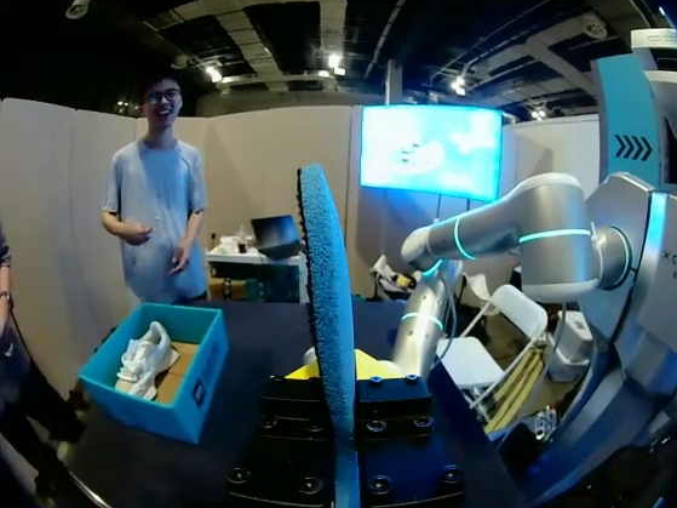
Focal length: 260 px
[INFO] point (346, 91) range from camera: 17.2 feet
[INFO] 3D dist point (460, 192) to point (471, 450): 5.2 feet
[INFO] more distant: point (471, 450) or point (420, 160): Point (420, 160)
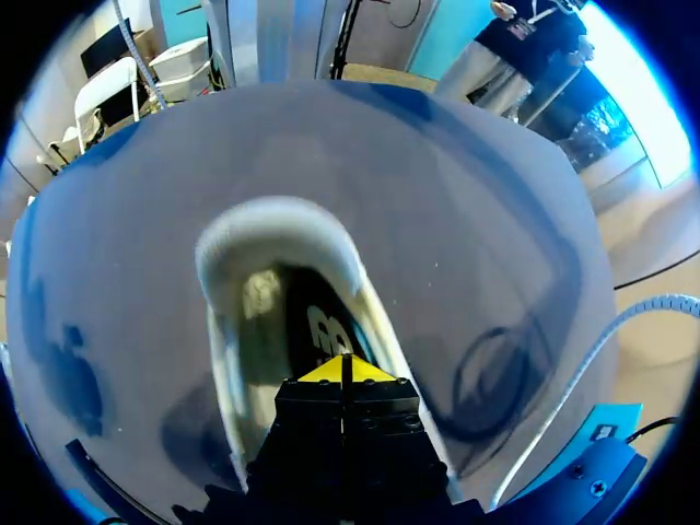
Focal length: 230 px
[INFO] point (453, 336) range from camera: 0.6 feet
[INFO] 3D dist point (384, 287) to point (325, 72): 2.4 feet
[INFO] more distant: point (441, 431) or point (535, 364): Point (535, 364)
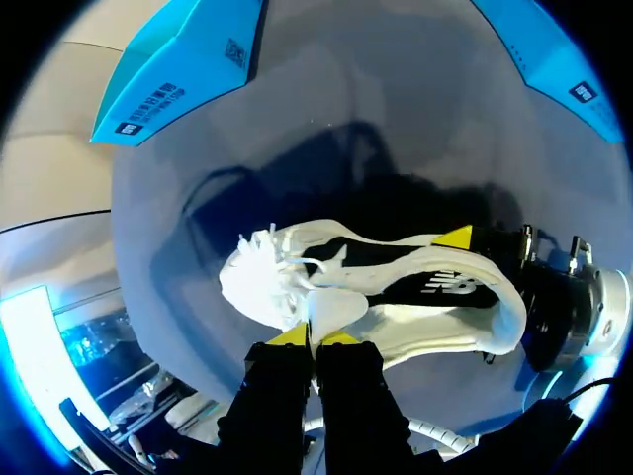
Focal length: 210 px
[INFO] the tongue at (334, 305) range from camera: 0.4 feet
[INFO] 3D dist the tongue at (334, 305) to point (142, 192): 1.5 feet
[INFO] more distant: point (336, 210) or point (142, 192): Point (142, 192)
